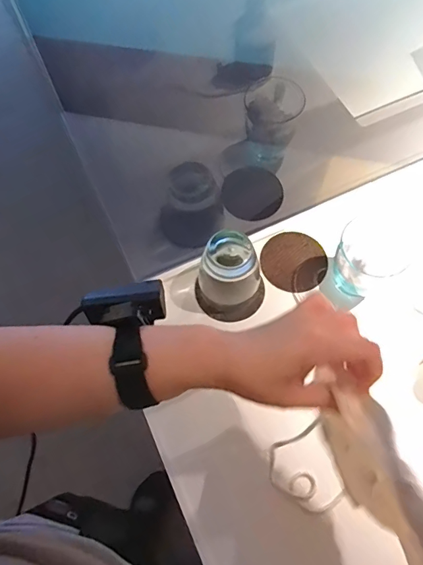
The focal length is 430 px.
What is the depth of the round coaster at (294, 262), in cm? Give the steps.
Endpoints: (259, 262), (328, 262)
Physical size ≈ 9.9 cm
Size in the image = 328 − 259 = 69 px
Distance = focal length × physical size / size in the image = 430 × 9.9 / 69 = 61.7 cm
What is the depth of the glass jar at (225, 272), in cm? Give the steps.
Endpoints: (229, 230), (229, 306)
Physical size ≈ 10.0 cm
Size in the image = 306 − 230 = 76 px
Distance = focal length × physical size / size in the image = 430 × 10.0 / 76 = 56.6 cm
